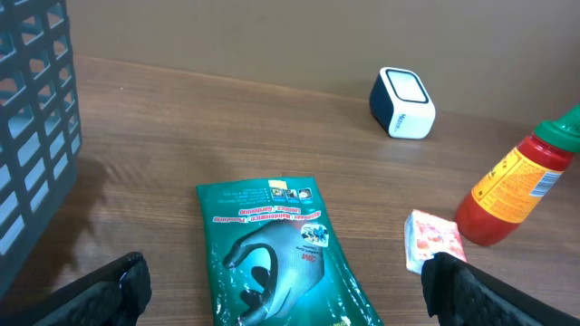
Input: nearest to the jaws — the printed label located at (508,193) or the green glove package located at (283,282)? Reply in plain English.
Output: Of the printed label located at (508,193) and the green glove package, the fingers are closer to the green glove package.
